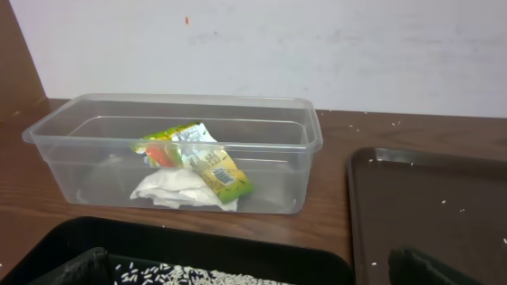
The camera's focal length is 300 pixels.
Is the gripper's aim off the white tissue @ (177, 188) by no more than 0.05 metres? no
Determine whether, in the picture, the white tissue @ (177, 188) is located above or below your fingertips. above
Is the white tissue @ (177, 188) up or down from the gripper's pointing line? down
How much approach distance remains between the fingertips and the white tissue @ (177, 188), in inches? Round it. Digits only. 8
